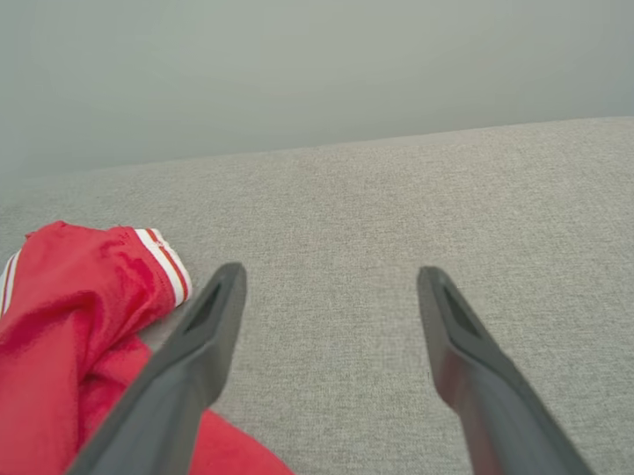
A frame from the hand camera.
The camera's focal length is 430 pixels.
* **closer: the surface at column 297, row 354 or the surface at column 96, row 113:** the surface at column 297, row 354
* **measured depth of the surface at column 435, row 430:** 20 cm
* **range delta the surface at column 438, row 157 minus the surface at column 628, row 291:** 14 cm
